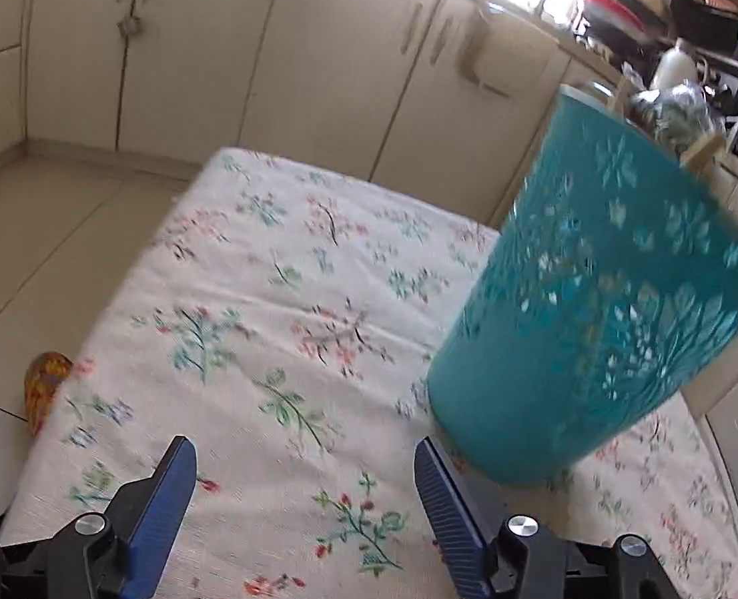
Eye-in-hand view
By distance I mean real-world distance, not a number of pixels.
range the point at (154, 274) to the point at (321, 12)	91 cm.
the point at (154, 274) camera range	19 cm.
nearest to cam (the point at (541, 436)|the point at (535, 544))	The point at (535, 544).
